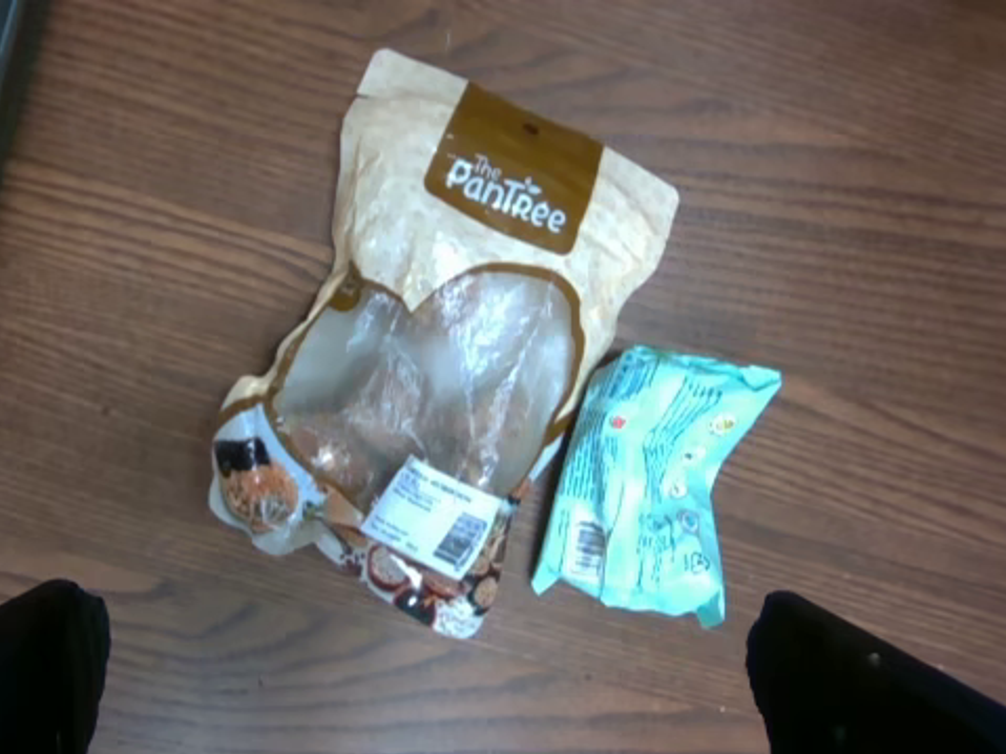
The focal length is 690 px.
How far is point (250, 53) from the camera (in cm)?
30.7
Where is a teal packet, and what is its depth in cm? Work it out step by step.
Location: (675, 406)
Edges: (626, 607), (686, 356)
Size in pixels = √((686 - 626)² + (607 - 356)²) = 258 px
Real size ≈ 11.1 cm
Distance = focal length × real size / size in pixels = 690 × 11.1 / 258 = 29.7 cm
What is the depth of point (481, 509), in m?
0.280
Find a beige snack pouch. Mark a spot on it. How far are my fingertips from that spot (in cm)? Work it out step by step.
Where the fingertips would meet: pixel (415, 621), depth ≈ 9.5 cm
Beige snack pouch: pixel (385, 442), depth ≈ 27.4 cm
Forward = object depth - fingertip depth = 27.4 - 9.5 = 17.9 cm
Right of the fingertips ≈ -1.4 cm
Down from the fingertips ≈ -0.9 cm
Distance = √(forward² + right² + down²) = √(17.9² + (-1.4)² + (-0.9)²) = 18.0 cm
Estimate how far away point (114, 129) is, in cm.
30.1
